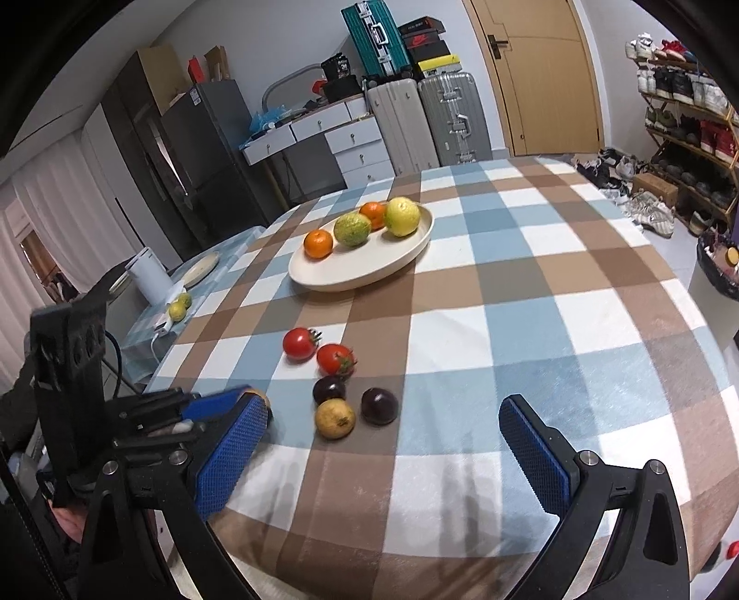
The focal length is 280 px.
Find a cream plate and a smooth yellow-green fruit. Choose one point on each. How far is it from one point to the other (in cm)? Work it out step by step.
Cream plate: at (381, 250), depth ≈ 35.2 cm
Smooth yellow-green fruit: at (401, 211), depth ≈ 33.1 cm
Gap in the image plane ≈ 5.2 cm
Depth gap = 35.2 − 33.1 = 2.1 cm
Distance = √(gap in the image plane² + depth gap²) = √(5.2² + 2.1²) = 5.6 cm
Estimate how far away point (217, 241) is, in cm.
229.9
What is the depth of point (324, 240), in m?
0.372
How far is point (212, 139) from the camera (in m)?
1.499
